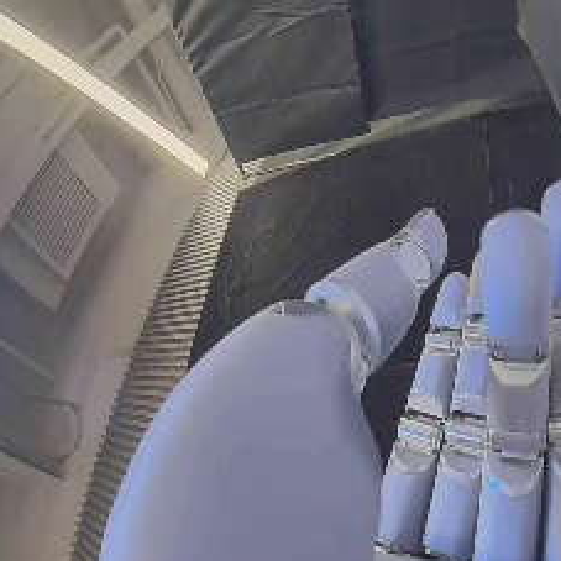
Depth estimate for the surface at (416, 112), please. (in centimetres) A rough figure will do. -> 115
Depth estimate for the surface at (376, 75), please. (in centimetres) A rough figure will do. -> 111
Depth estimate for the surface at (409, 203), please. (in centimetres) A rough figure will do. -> 97
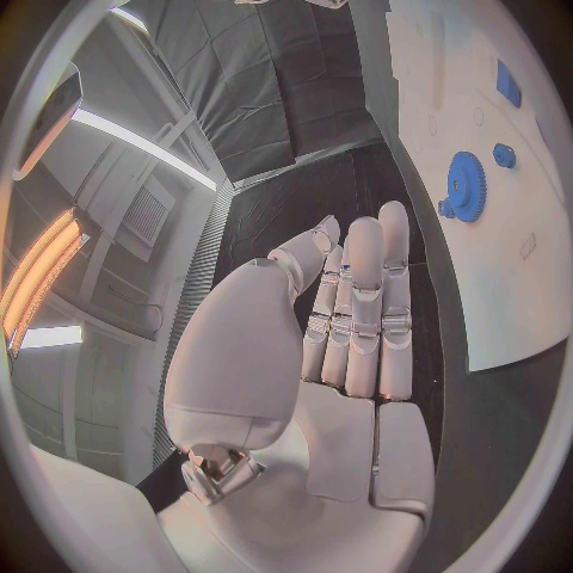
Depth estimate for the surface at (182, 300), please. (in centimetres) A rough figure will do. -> 129
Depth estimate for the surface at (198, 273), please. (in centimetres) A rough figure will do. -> 130
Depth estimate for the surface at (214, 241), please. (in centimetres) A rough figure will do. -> 136
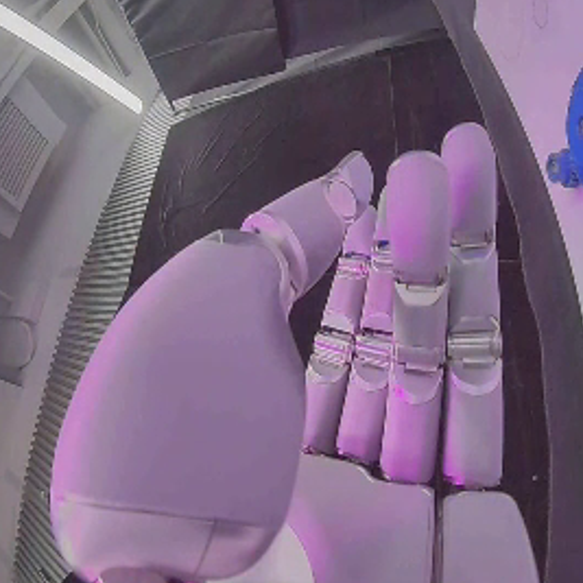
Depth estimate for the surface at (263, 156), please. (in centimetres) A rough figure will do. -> 104
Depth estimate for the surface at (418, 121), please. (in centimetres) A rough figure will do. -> 82
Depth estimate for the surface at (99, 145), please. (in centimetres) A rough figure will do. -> 174
